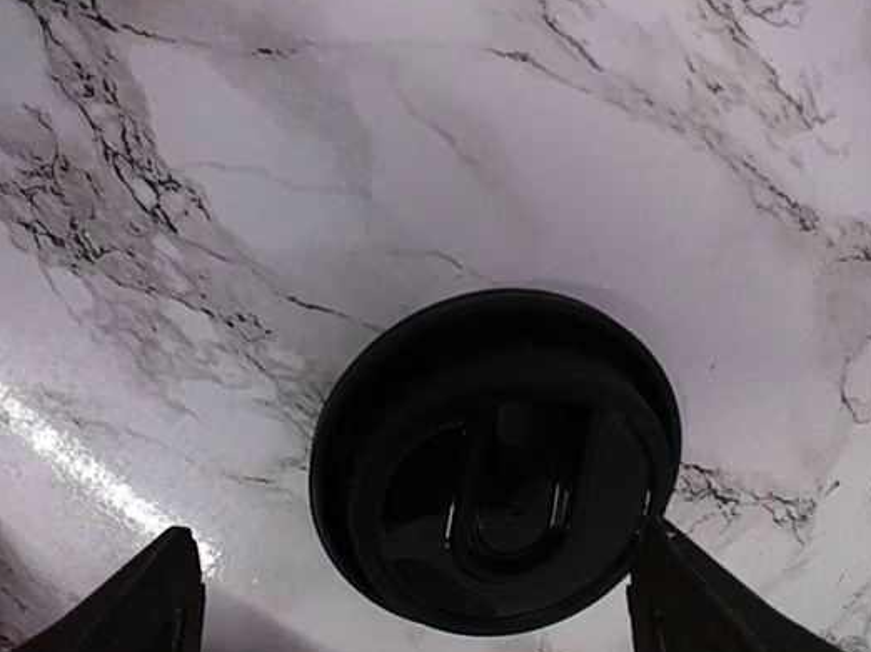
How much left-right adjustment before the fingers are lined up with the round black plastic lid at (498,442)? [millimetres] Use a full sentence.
The side offset from the fingertips to the round black plastic lid at (498,442) works out to 16 millimetres to the right.

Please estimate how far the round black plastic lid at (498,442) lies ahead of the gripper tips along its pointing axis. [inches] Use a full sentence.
Moving straight along its axis, the tool tip reaches the level of the round black plastic lid at (498,442) after 0.9 inches.

